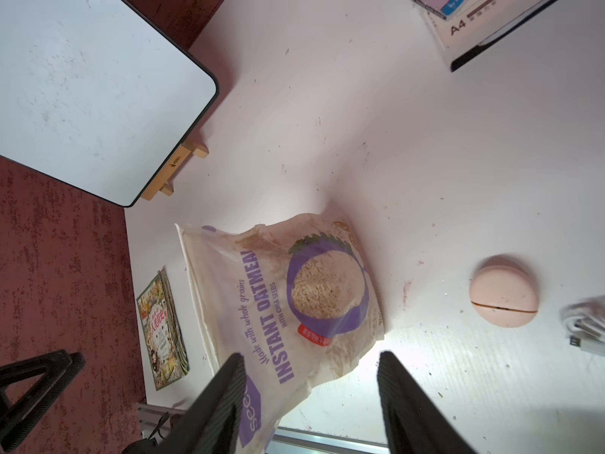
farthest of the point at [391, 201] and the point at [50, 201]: The point at [50, 201]
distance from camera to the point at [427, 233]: 11 in
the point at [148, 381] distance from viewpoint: 27 in
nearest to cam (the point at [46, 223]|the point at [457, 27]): The point at [457, 27]
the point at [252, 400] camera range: 6 in
